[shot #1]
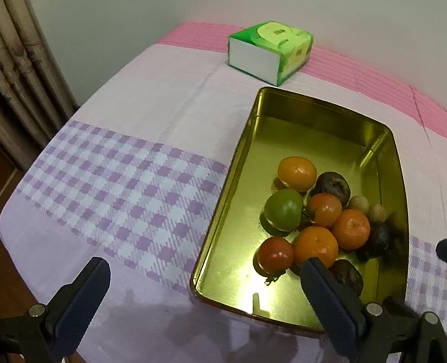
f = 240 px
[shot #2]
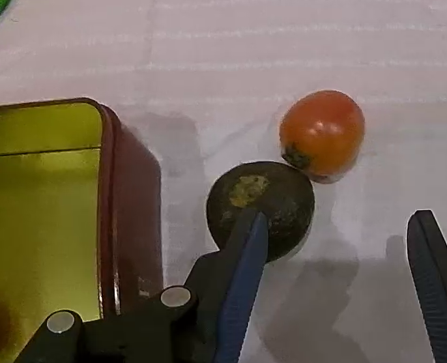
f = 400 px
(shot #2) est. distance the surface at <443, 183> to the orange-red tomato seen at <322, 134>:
6.0 centimetres.
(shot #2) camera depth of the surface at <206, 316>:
8.0 centimetres.
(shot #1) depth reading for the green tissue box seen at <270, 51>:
30.0 centimetres.
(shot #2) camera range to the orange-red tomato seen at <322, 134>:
14.3 centimetres.
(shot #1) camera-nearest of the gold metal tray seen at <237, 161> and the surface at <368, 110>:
The gold metal tray seen at <237, 161>.
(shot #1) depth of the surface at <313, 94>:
33.6 centimetres.
